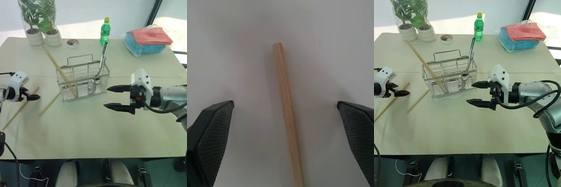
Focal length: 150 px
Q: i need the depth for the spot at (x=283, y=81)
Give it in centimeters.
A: about 10.0 centimetres
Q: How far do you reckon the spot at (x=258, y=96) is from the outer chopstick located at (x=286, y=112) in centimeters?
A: about 2.2 centimetres
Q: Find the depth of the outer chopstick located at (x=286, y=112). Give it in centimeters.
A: about 9.6 centimetres
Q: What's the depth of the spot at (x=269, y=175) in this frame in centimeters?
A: about 9.3 centimetres
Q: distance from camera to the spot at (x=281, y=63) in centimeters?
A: about 10.1 centimetres
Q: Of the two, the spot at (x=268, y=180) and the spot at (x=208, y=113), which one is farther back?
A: the spot at (x=268, y=180)
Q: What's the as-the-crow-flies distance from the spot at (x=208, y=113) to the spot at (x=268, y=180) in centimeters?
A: about 5.6 centimetres
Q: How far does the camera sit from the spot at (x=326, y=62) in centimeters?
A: about 10.7 centimetres
